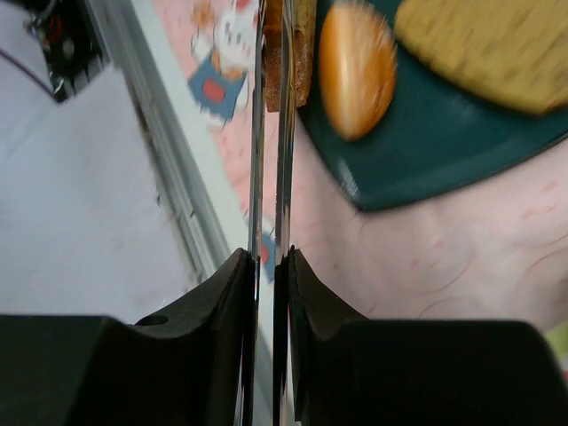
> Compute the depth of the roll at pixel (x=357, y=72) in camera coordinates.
about 20.3 centimeters
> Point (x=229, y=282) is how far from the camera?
about 10.3 centimeters
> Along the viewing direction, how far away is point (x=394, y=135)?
about 23.3 centimeters
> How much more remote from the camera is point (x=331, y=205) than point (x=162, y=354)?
about 23.7 centimeters
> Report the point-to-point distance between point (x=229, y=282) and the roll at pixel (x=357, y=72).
about 15.6 centimeters
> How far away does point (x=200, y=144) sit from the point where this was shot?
about 33.5 centimeters
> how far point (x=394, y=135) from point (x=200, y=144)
about 18.7 centimeters
